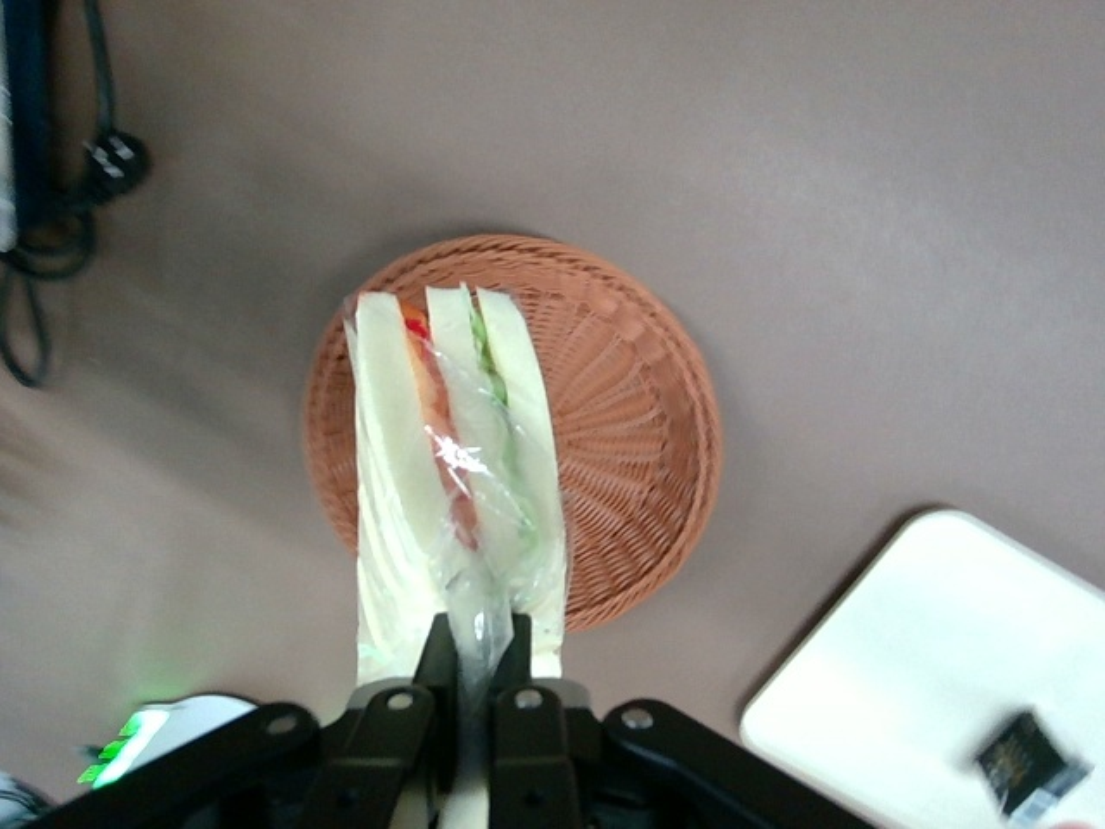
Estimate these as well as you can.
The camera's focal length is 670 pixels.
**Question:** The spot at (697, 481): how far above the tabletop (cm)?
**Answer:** 4.9 cm

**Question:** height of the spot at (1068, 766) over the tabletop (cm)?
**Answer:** 5.0 cm

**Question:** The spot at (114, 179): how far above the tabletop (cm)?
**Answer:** 2.4 cm

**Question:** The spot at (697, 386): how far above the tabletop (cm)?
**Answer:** 5.2 cm

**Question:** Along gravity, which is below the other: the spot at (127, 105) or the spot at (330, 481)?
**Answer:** The spot at (127, 105)

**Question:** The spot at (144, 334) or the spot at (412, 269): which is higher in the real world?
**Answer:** The spot at (412, 269)

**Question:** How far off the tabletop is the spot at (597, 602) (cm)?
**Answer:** 5.1 cm

